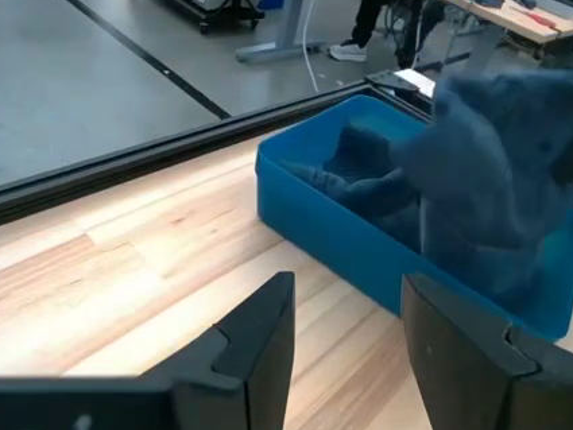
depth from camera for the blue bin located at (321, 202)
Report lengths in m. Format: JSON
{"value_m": 0.320}
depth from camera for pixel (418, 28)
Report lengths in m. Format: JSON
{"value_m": 2.545}
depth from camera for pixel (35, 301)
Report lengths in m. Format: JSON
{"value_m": 0.288}
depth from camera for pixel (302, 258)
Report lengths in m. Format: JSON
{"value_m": 0.360}
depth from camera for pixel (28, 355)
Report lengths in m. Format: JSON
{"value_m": 0.262}
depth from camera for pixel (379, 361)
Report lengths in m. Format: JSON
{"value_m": 0.300}
